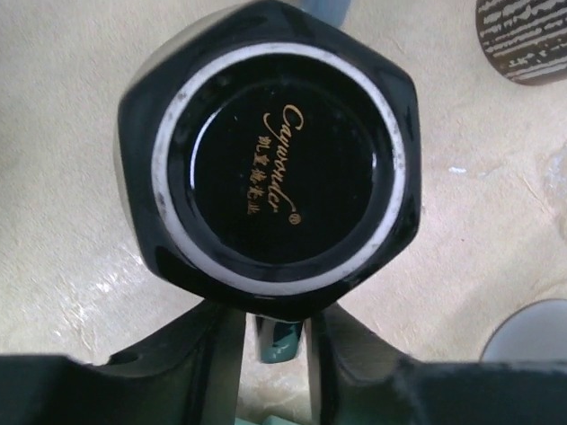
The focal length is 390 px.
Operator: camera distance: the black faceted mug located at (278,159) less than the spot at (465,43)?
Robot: yes
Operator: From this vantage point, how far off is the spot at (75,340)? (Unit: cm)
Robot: 18.4 cm
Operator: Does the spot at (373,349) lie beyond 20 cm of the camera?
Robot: no
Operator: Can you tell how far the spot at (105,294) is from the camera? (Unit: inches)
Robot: 7.2 in
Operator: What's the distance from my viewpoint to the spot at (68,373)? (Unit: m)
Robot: 0.037 m
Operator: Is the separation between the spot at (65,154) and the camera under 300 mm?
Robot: yes
